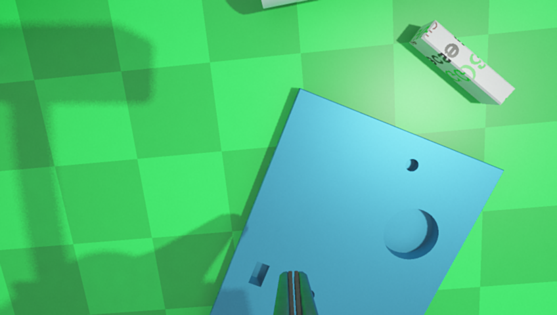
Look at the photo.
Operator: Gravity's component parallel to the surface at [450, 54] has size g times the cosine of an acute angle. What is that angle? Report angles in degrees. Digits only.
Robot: 89
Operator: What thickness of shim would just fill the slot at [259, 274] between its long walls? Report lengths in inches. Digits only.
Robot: 0.3
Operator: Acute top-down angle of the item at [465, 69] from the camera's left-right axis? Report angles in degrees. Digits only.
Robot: 37
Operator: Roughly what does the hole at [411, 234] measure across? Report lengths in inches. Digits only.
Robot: 1.2
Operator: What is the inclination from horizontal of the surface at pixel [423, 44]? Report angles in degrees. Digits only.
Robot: 89
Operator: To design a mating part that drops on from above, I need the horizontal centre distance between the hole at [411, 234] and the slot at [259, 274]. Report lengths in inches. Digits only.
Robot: 3.4
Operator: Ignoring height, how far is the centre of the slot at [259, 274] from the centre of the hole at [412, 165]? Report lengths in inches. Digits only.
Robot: 4.0
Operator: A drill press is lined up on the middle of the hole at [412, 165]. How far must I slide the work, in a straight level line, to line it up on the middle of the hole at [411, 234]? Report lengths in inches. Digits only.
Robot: 1.5
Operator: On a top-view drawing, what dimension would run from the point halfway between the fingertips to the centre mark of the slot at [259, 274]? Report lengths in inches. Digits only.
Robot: 1.5
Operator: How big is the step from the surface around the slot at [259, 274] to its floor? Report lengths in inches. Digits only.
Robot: 0.3
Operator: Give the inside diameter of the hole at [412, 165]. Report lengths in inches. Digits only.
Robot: 0.3
